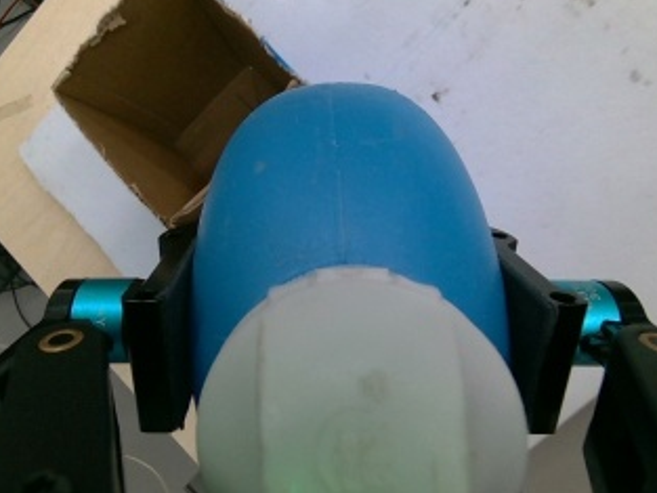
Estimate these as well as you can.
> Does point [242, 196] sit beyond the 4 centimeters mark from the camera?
yep
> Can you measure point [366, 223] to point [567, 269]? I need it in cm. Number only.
34.0
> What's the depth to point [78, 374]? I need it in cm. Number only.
6.2
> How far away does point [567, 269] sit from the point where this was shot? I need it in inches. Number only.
14.5
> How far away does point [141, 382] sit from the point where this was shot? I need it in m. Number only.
0.081
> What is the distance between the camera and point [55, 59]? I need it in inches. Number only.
16.2
